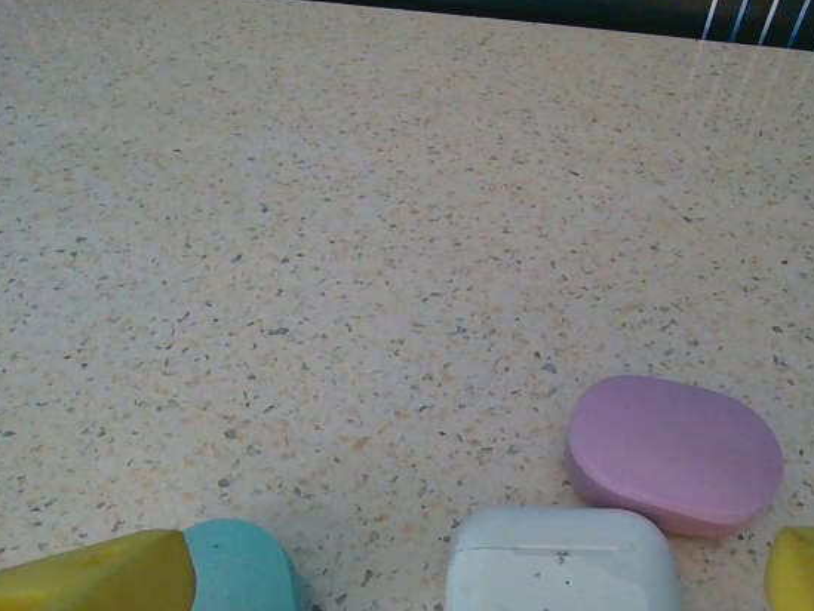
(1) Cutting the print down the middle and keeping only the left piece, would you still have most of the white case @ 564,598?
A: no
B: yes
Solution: A
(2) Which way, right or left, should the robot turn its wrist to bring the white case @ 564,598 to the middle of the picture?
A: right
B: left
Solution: A
